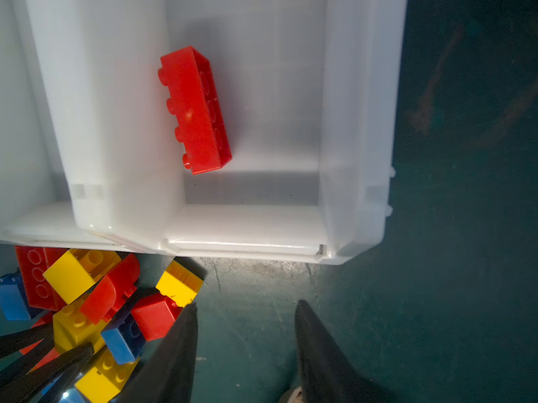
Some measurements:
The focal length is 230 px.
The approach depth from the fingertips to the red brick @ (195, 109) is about 7 centimetres.
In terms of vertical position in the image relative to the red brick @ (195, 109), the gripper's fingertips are further down.
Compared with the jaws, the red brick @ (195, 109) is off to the left.
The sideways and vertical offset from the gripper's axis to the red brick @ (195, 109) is 2 centimetres to the left and 7 centimetres up.
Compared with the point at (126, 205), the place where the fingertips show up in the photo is lower.
